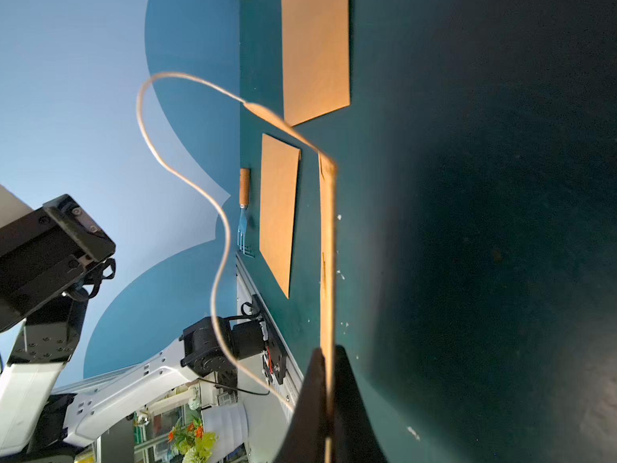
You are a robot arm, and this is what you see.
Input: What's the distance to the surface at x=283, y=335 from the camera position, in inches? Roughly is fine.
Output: 20 in.
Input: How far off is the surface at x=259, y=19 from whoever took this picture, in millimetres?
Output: 498 mm.
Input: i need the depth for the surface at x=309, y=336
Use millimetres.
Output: 400 mm.
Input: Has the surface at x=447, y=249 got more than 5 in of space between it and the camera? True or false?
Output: True.
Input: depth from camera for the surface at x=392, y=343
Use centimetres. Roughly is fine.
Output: 24 cm.
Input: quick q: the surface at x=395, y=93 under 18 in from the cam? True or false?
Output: True.
